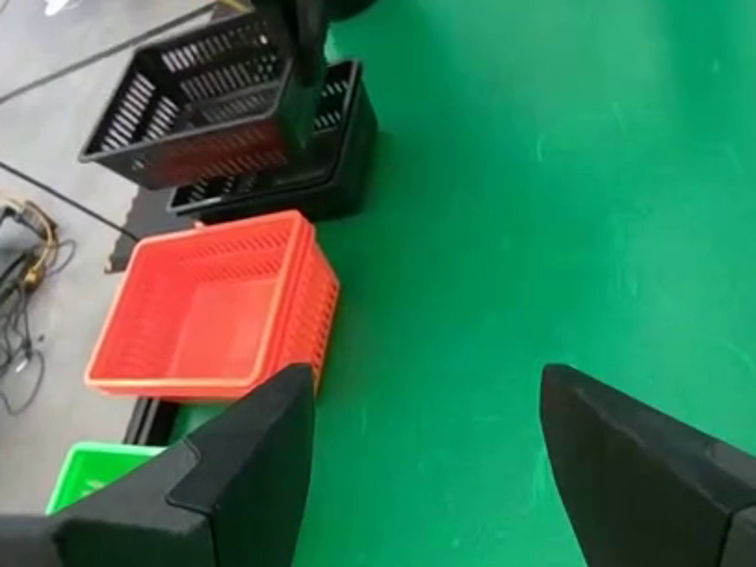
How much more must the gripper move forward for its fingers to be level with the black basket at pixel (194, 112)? Around 16.0 inches to go.
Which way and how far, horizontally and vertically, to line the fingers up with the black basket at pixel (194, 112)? Shift 6.2 inches left and 1.1 inches up.
